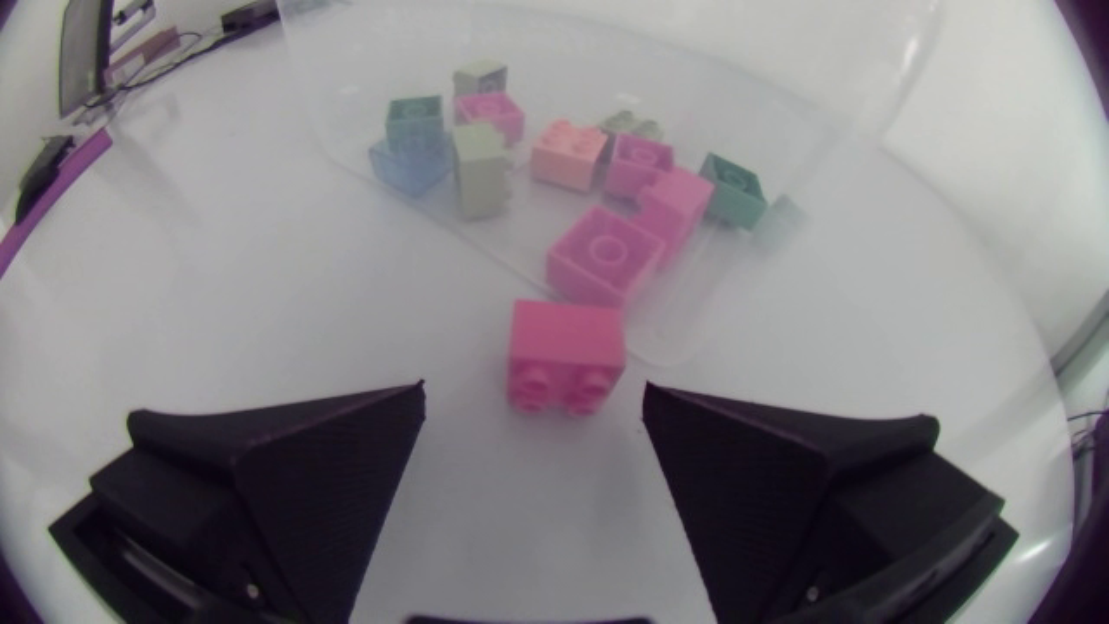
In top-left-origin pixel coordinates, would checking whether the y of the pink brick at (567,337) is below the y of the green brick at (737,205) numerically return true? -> no
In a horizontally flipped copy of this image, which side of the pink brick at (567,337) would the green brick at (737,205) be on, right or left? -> left
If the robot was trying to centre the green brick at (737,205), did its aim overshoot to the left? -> yes
